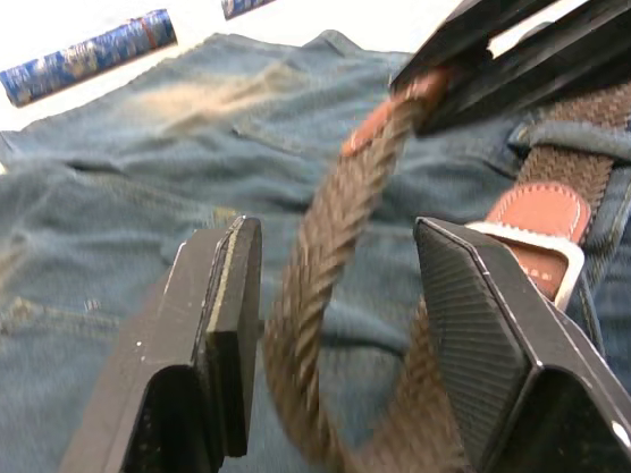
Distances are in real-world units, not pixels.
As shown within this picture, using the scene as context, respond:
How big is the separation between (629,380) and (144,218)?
0.780ft

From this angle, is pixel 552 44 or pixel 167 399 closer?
pixel 167 399

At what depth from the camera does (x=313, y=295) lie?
94 millimetres

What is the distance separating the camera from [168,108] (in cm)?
39.5

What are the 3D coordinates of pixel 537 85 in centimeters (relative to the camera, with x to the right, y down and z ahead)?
(5.4, -3.7, 10.8)

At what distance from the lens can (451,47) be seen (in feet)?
0.362

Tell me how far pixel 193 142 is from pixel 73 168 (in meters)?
0.086

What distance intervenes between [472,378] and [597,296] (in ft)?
0.383

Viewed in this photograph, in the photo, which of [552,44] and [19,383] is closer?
[552,44]

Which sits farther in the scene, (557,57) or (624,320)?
(624,320)

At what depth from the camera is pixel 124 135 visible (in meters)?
0.356

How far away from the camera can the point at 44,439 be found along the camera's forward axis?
0.538 feet

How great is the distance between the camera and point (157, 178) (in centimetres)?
27.9

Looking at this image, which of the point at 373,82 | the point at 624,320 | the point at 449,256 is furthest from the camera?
the point at 373,82

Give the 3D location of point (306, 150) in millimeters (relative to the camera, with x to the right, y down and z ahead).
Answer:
(-6, -57, 288)

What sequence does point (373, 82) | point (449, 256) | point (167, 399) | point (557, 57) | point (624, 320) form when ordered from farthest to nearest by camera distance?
1. point (373, 82)
2. point (624, 320)
3. point (557, 57)
4. point (449, 256)
5. point (167, 399)

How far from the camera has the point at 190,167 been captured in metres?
0.279

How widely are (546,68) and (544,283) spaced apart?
0.082 m

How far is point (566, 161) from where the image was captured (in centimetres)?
19.8

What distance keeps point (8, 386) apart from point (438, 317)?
0.190m

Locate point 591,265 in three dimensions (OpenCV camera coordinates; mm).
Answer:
(103, 11, 167)

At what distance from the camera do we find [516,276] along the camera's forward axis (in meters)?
0.070

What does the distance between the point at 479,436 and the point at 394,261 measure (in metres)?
0.129
